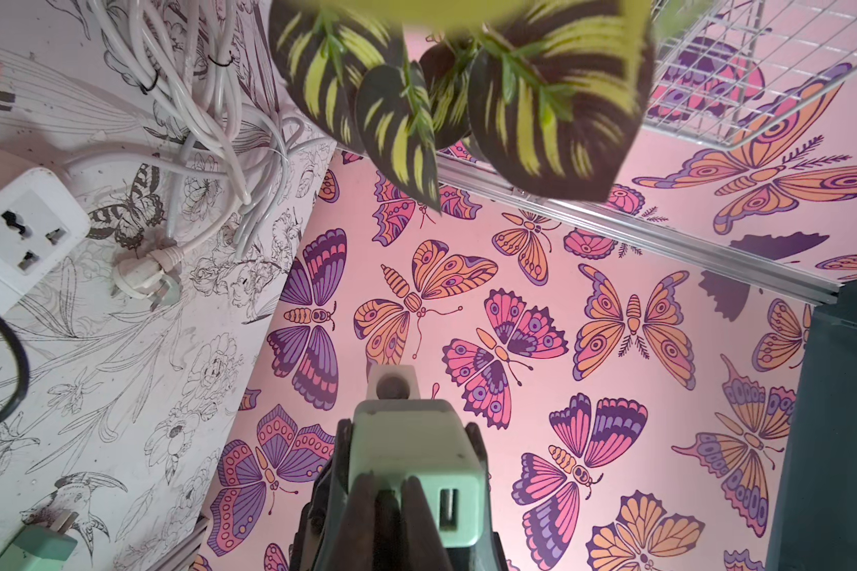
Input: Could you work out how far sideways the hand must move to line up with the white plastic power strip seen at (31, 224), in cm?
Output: 19.9 centimeters left
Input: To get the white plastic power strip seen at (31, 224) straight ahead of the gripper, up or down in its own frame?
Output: up
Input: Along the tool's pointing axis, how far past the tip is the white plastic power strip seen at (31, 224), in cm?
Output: 12.7 centimeters
